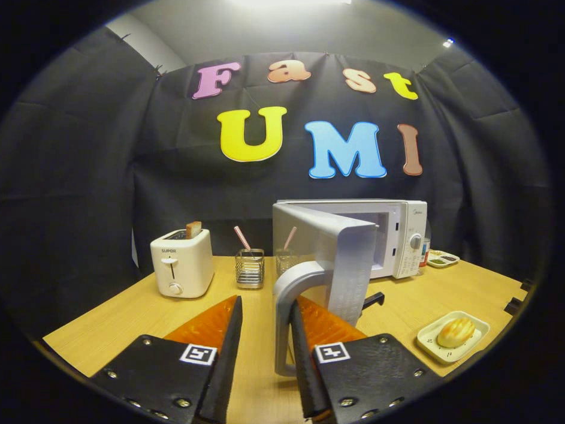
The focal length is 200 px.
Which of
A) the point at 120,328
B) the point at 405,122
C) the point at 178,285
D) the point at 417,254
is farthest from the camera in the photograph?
the point at 405,122

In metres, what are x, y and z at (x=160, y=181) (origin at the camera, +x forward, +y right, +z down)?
(0.759, -0.547, -0.167)

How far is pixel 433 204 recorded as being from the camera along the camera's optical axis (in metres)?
0.781

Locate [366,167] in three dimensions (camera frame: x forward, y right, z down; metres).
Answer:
(0.757, 0.359, -0.218)

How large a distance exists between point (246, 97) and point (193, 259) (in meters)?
0.847

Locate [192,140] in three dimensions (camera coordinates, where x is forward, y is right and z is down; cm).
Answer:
(76.2, -39.8, -37.5)

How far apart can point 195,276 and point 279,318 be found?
0.344 meters

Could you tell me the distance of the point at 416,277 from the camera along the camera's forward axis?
46.2 cm

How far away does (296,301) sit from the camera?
0.123 meters

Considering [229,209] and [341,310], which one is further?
[229,209]

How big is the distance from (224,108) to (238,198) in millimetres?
504

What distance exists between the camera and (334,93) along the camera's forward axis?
764 mm

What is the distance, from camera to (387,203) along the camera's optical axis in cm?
43.9

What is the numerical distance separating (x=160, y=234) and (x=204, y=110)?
0.710 meters

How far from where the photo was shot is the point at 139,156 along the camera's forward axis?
0.733 meters

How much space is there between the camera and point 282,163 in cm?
77.3

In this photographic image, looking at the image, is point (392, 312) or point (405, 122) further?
point (405, 122)

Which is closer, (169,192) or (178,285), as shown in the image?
(178,285)

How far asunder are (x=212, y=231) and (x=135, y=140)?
2.209ft

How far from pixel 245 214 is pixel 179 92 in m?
0.877

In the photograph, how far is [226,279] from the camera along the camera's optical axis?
20.59 inches

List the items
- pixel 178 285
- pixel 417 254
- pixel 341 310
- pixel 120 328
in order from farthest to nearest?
pixel 417 254
pixel 178 285
pixel 120 328
pixel 341 310

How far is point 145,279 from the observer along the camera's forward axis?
0.451 meters
